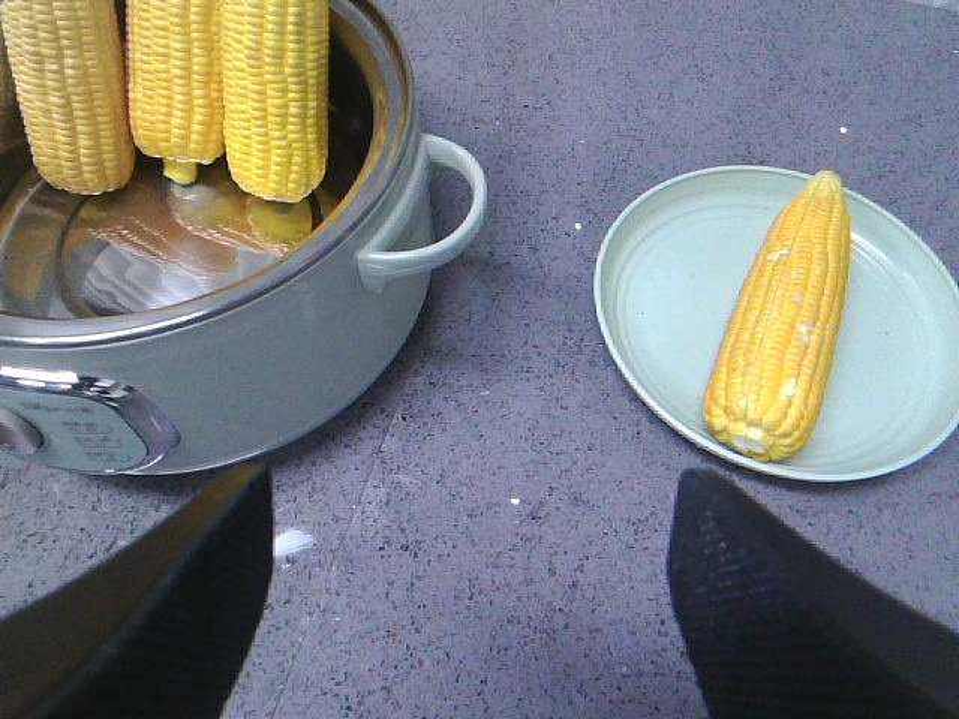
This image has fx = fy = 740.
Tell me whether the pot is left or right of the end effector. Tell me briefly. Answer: From what I can see, left.
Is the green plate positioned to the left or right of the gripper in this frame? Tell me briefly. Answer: Right!
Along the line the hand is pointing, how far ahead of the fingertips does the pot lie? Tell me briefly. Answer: 5.6 inches forward.
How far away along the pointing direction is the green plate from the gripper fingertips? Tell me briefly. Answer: 12.7 inches or so.
